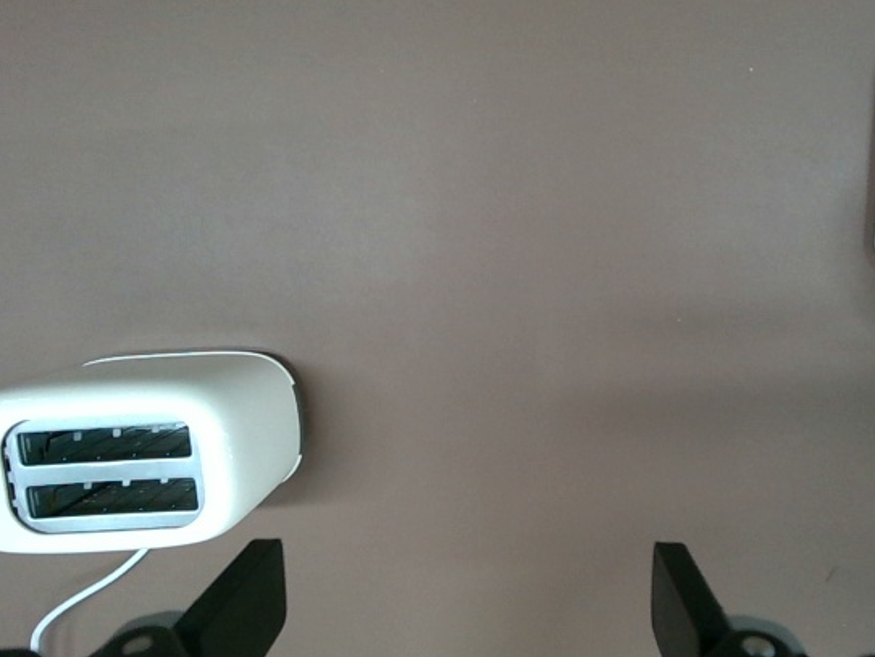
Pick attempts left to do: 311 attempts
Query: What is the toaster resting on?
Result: A plain greyish-brown surface
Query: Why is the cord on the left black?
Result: It isn't black; it's white.
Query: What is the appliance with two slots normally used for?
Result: Toasting bread
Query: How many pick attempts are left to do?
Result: 311 attempts
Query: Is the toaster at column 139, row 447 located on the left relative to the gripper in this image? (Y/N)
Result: Y
